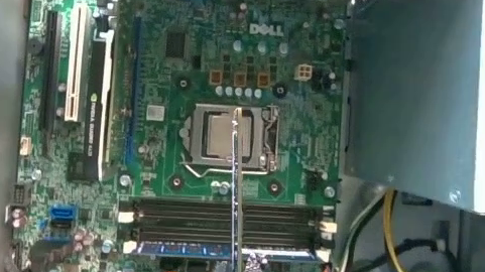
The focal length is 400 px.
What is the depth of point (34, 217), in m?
0.296
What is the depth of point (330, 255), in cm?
30.4
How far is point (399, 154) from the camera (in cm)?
23.8
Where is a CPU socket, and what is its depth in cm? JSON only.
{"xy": [206, 133], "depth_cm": 30.2}
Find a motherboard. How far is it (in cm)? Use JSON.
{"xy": [143, 64], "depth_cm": 30.6}
